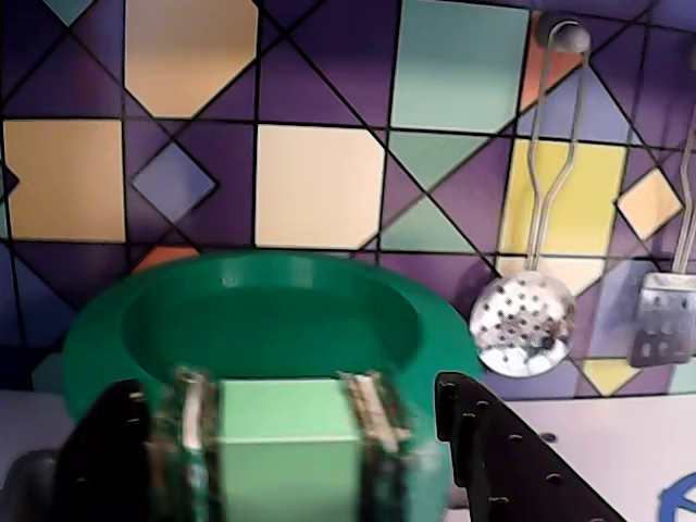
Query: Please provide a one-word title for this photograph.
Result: Kitchen
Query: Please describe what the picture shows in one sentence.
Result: A robotic gripper is positioned before a green, round, dish-like object and a blurry light-green block, with metal utensils hanging against a colourful geometric-patterned wall.
Query: Estimate the distance that separates the point located at column 609, row 435 and point column 409, row 117. Answer in millimeters. Use a full sentence.
Result: Taking depth into account, the point located at column 609, row 435 and point column 409, row 117 are 202 mm apart.
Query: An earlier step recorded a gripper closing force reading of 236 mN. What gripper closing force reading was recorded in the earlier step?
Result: The recorded gripper closing force reading was 236 mN.
Query: what depth is point column 521, row 232 at
Answer in millimeters. Use a full sentence.
Result: The range from the camera to point column 521, row 232 is 364 mm.
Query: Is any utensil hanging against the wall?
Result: Yes, utensils are hanging against the wall.
